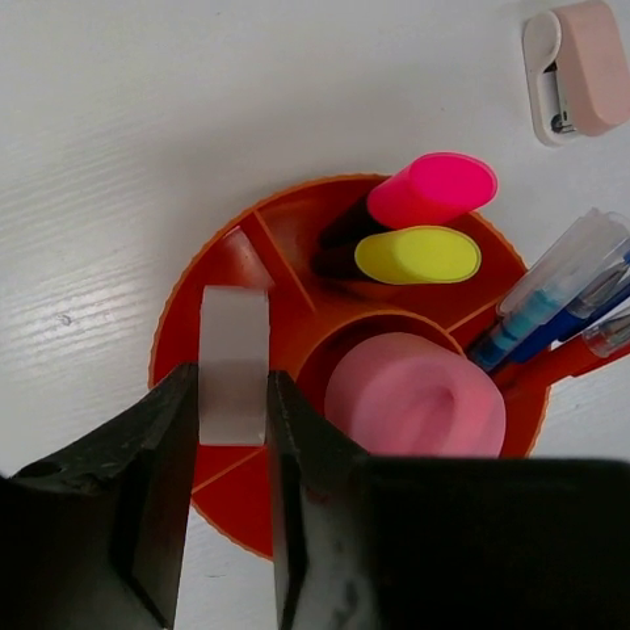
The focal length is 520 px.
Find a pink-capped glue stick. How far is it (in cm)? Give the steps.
Pixel: (414, 394)
Opposite edges: (326, 391), (502, 398)
Size in pixels = sqrt((502 - 326)^2 + (398 - 391)^2) = 176 px
Physical size: about 4.6 cm
Distance = focal length * physical size / size in pixels = 520 * 4.6 / 176 = 13.6 cm
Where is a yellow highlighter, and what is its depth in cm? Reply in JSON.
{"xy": [416, 253], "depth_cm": 14.5}
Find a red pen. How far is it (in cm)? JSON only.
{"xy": [620, 328], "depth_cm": 16.6}
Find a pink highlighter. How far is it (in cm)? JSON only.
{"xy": [432, 190], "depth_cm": 13.9}
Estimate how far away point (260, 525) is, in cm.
19.5
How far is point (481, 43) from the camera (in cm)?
26.3
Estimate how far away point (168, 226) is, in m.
0.262
